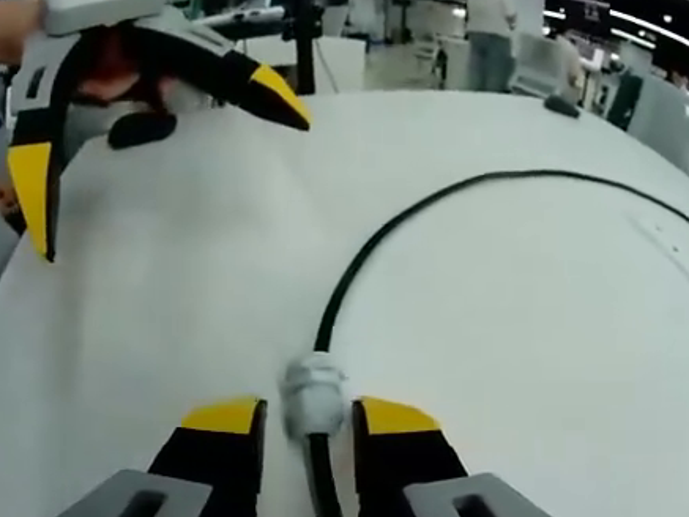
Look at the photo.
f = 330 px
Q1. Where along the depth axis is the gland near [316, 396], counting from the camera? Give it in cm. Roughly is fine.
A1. ~12 centimeters

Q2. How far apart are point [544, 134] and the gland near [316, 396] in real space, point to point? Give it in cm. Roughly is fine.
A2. ~53 centimeters

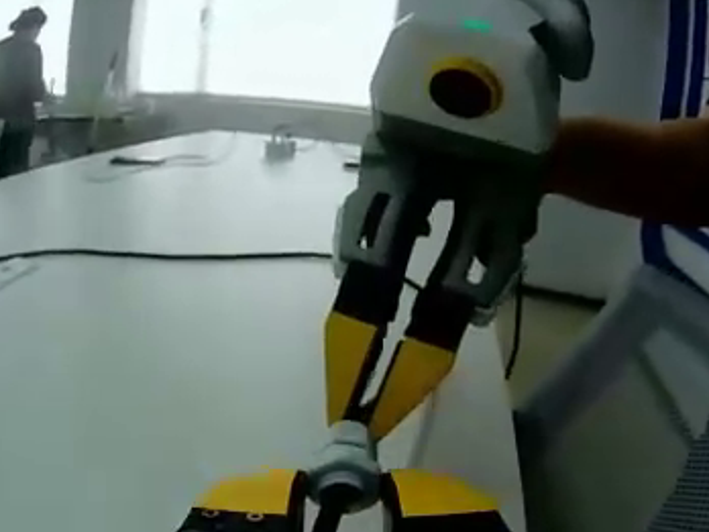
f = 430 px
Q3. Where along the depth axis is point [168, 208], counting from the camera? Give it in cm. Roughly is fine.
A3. ~75 centimeters

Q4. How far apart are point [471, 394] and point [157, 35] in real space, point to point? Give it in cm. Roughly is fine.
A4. ~294 centimeters

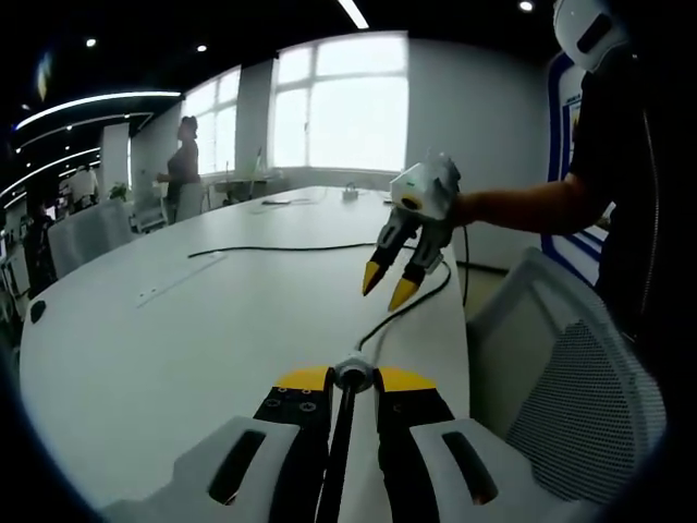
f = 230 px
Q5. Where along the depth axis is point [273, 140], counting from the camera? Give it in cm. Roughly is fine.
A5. ~257 centimeters

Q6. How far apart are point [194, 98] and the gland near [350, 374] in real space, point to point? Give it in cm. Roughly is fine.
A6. ~485 centimeters

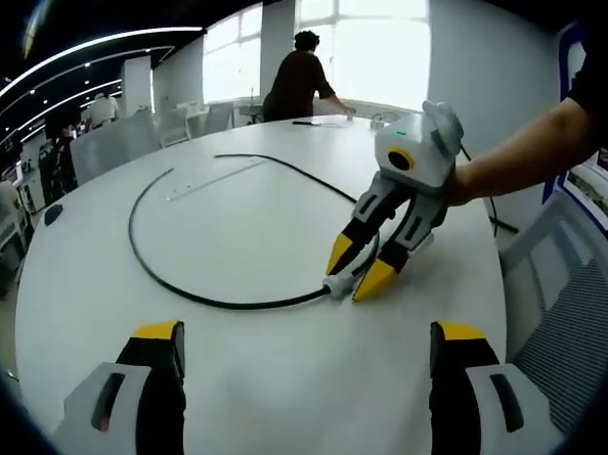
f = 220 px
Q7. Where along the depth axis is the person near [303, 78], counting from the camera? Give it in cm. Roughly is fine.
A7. ~134 centimeters

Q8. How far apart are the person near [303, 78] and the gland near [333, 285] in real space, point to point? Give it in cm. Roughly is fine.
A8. ~164 centimeters

